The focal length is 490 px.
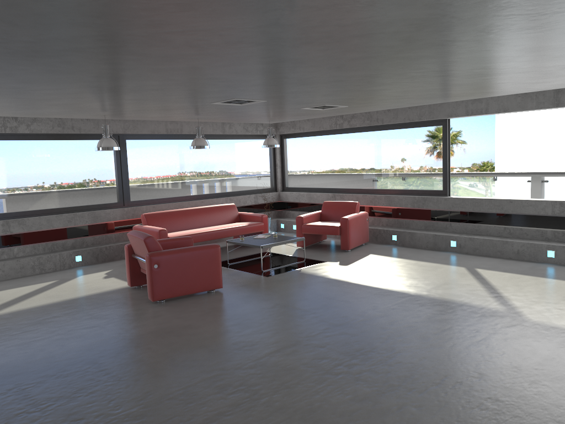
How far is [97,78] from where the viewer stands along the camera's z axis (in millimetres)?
4582

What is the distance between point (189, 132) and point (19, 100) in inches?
206

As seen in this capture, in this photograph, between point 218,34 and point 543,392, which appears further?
point 543,392

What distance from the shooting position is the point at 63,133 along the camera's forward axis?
9.07 m

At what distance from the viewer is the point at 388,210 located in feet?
34.1

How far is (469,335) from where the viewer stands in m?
4.87

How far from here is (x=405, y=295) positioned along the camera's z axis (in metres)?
6.36

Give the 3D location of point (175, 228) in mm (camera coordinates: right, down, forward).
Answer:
(-2136, 324, 9740)

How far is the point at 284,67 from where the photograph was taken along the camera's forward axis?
4414mm

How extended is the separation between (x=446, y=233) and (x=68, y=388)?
7.22 m

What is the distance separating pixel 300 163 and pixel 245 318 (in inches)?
284

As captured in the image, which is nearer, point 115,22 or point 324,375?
point 115,22

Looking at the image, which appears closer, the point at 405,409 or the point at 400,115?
the point at 405,409

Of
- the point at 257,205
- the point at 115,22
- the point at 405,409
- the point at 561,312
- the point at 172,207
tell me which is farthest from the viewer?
the point at 257,205

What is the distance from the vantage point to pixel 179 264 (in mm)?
6536

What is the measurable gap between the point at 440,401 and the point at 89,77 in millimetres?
4050

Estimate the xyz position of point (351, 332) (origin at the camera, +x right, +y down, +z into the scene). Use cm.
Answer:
(71, 125, 509)

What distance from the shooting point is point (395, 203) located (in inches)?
403

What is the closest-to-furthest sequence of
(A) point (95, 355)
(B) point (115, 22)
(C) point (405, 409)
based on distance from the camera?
(B) point (115, 22) → (C) point (405, 409) → (A) point (95, 355)

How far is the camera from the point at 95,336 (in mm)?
5290

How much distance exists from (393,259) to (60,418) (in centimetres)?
617

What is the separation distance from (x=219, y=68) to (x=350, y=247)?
574 centimetres

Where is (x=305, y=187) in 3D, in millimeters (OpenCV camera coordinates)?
(580, -621, 12385)
